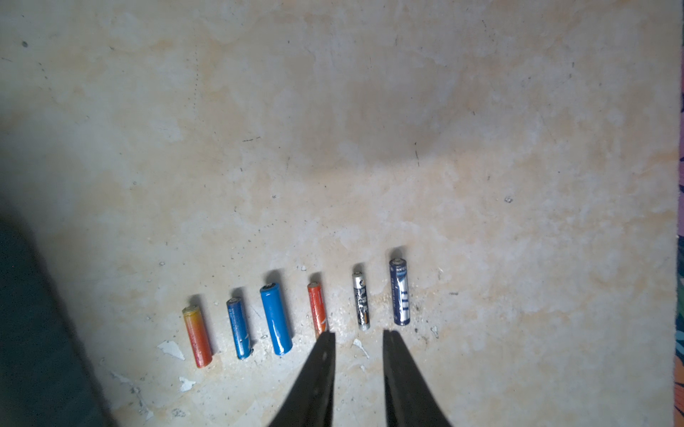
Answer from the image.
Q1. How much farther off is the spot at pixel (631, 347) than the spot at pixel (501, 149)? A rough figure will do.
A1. 3 centimetres

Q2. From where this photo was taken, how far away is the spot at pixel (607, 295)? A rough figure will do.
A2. 22 centimetres

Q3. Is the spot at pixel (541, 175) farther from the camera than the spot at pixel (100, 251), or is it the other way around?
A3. the spot at pixel (541, 175)

